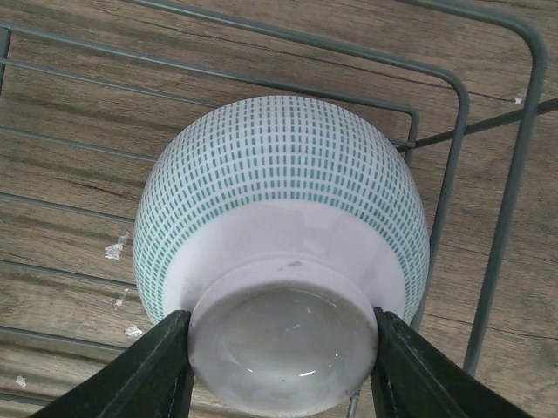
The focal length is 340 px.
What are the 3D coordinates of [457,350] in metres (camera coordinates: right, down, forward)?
(0.099, 0.078, 0.186)

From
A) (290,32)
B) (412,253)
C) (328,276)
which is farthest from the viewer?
(290,32)

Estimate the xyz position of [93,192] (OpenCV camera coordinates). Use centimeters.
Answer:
(-9.4, -0.8, 17.4)

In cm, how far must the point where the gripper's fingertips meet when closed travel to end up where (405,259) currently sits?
4.2

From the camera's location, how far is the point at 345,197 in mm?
90

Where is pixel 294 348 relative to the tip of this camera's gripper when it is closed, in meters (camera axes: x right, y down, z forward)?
(0.003, 0.002, -0.008)

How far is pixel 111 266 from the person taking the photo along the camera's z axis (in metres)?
0.176

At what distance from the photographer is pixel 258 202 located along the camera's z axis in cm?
8.9

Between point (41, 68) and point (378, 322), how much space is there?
19.2cm

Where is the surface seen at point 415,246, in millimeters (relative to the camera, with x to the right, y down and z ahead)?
(42, 12, 103)

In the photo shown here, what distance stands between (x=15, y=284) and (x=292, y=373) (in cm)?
16.4

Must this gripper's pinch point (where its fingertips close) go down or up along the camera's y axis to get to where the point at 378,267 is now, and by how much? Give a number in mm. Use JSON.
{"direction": "up", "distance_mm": 18}

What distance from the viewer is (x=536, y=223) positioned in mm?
184

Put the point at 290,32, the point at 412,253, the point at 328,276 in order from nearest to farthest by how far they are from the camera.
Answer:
the point at 328,276
the point at 412,253
the point at 290,32

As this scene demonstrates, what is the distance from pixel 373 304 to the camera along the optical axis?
0.306ft

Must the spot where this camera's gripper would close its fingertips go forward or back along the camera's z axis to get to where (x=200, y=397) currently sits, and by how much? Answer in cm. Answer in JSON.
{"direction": "forward", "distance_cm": 8.6}

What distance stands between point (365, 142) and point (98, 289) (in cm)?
15.5

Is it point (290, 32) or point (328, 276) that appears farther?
point (290, 32)

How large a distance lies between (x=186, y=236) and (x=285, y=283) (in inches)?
1.25

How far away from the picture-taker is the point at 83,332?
0.177 metres

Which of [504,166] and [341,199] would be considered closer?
[341,199]

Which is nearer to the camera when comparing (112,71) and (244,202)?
(244,202)

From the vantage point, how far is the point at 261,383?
8.9 cm

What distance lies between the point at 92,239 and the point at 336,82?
0.150 metres

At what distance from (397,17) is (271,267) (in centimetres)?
16.2

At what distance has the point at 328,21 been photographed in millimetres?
174

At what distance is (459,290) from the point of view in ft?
0.605
